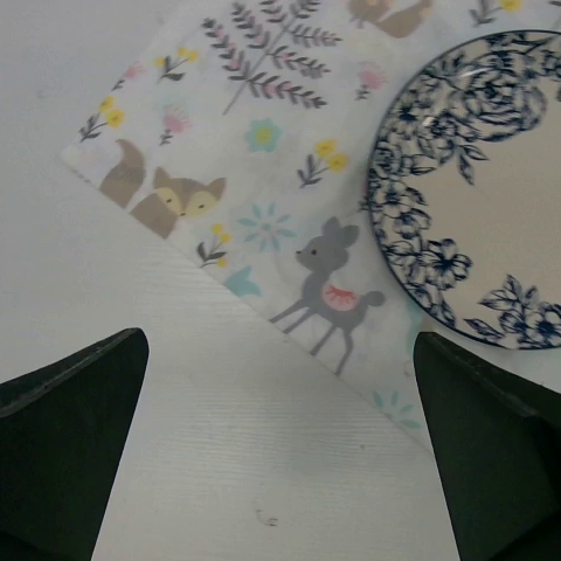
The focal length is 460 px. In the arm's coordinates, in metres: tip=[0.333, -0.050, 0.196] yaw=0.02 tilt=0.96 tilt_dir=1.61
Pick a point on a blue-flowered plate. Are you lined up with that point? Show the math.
Blue-flowered plate: pixel (520, 199)
Spot straight below the gripper: (295, 330)
Error right in the image ≈ 0.157 m
Error up in the image ≈ 0.091 m
Image right, in the arm's axes = (cos(yaw), sin(yaw)) = (cos(0.02), sin(0.02)) = (1.000, 0.020)
Image up, in the arm's axes = (-sin(yaw), cos(yaw)) = (-0.020, 1.000)
Move = error right * image right + error up * image up = 0.157 * (1.000, 0.020) + 0.091 * (-0.020, 1.000) = (0.155, 0.094) m
Goal = tip + move = (0.333, -0.050) + (0.155, 0.094) = (0.488, 0.044) m
Length of the move = sqrt(0.155^2 + 0.094^2) = 0.181 m
Lined up (within 0.02 m)? 0.181 >= 0.02, so no
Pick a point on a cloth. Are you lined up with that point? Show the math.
Cloth: pixel (229, 139)
Spot straight below the gripper: (295, 330)
Error right in the image ≈ -0.048 m
Error up in the image ≈ 0.138 m
Image right, in the arm's axes = (cos(yaw), sin(yaw)) = (cos(0.02), sin(0.02)) = (1.000, 0.020)
Image up, in the arm's axes = (-sin(yaw), cos(yaw)) = (-0.020, 1.000)
Move = error right * image right + error up * image up = -0.048 * (1.000, 0.020) + 0.138 * (-0.020, 1.000) = (-0.051, 0.137) m
Goal = tip + move = (0.333, -0.050) + (-0.051, 0.137) = (0.282, 0.087) m
Length of the move = sqrt((-0.051)^2 + 0.137^2) = 0.146 m
Lined up (within 0.02 m)? 0.146 >= 0.02, so no
